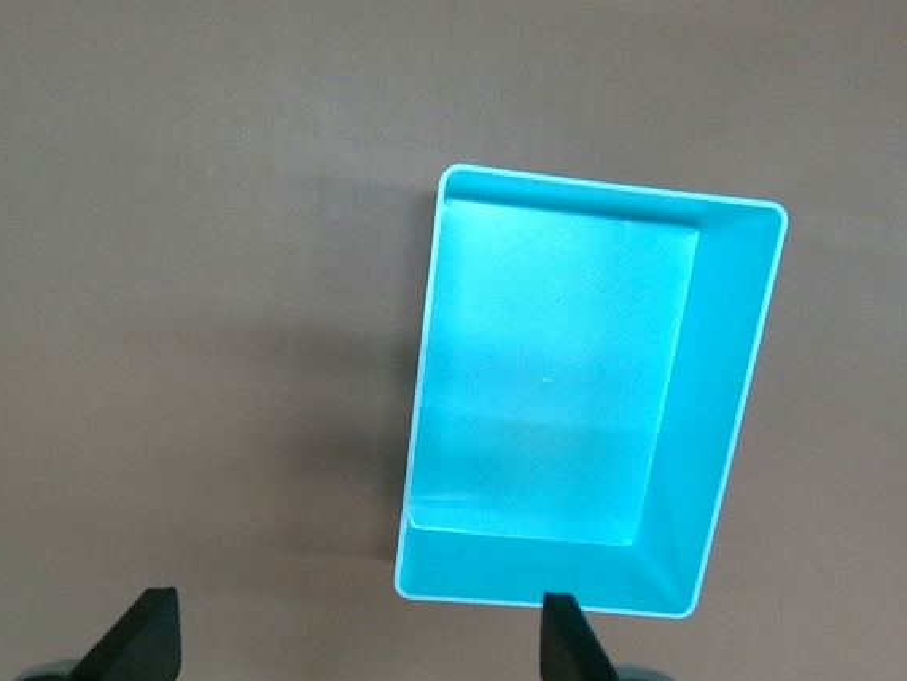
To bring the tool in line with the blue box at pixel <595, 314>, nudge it right.
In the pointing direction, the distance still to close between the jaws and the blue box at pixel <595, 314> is 0.377 meters.
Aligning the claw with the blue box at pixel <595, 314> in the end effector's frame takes 0.178 meters to the right and 0.077 meters up.
